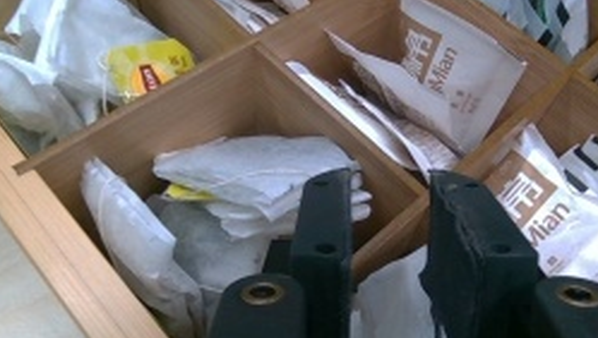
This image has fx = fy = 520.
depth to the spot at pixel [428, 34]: 17.9 centimeters.
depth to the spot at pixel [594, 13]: 20.3 centimeters.
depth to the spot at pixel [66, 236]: 12.1 centimeters.
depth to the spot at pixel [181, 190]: 14.3 centimeters.
